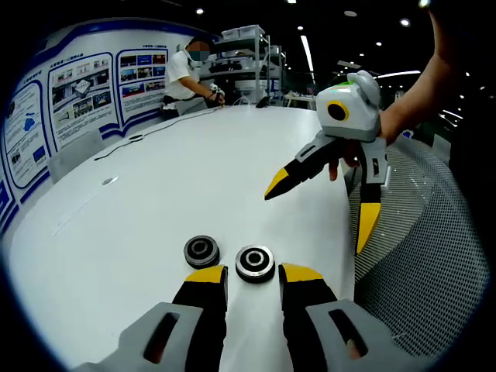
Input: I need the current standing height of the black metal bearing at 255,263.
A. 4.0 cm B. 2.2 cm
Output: B
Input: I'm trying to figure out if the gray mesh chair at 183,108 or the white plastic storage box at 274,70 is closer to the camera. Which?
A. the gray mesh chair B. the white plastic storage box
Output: A
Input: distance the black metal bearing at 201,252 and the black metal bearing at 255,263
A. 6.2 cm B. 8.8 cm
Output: A
